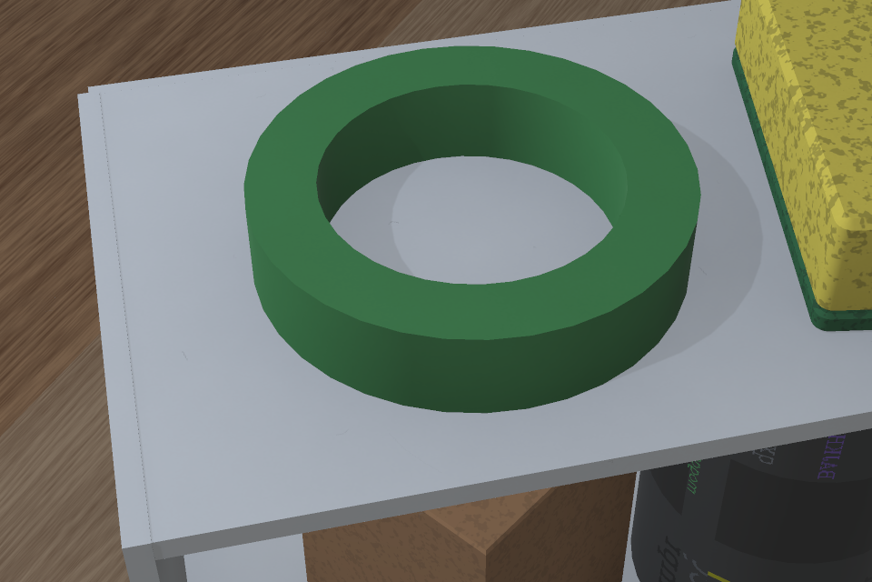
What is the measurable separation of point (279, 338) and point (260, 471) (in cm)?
4.1

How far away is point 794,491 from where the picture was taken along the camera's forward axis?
1.413 ft

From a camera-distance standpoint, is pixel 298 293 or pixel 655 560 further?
pixel 655 560

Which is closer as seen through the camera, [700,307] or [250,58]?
[700,307]

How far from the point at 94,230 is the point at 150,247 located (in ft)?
0.054

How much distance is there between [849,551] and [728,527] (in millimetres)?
36

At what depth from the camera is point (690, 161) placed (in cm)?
37.8

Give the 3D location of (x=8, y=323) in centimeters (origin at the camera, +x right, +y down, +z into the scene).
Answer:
(-41.4, 3.1, 148.3)

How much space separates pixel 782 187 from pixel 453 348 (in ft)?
0.360

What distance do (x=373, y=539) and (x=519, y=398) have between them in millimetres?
122

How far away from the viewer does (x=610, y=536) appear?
0.483 meters

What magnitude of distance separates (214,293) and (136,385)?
0.034m

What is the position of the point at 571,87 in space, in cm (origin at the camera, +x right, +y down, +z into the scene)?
(3.6, -5.3, 40.0)

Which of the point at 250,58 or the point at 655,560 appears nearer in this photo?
the point at 655,560

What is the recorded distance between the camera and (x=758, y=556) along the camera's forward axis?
45.4 cm

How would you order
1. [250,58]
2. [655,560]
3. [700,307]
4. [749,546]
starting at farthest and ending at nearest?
[250,58], [655,560], [749,546], [700,307]

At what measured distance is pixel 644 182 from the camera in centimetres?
37.2

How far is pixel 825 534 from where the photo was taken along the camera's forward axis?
44.3cm

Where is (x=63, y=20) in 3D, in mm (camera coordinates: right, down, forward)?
(-453, -328, 1857)

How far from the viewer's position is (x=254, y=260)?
0.369 metres

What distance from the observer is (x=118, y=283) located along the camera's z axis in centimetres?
38.2

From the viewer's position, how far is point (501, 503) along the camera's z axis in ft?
1.390

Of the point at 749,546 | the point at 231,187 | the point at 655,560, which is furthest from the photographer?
the point at 655,560
